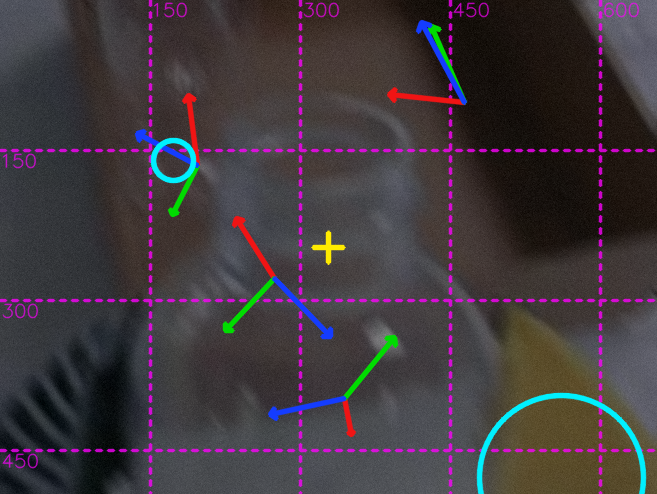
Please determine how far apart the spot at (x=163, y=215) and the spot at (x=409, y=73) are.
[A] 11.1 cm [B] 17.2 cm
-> A
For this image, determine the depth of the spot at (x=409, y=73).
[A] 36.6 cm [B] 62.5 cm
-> A
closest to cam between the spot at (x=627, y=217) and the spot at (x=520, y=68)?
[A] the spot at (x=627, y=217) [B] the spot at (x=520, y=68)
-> A
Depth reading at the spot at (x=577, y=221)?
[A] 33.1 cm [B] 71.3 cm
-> A
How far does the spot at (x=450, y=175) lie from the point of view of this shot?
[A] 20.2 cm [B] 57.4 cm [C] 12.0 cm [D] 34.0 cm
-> D
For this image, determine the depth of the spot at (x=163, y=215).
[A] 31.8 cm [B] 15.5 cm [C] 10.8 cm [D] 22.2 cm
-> A
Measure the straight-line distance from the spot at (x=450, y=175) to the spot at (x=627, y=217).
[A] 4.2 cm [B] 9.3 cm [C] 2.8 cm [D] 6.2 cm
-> D
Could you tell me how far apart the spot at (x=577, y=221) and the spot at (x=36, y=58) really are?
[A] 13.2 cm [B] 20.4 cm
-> B
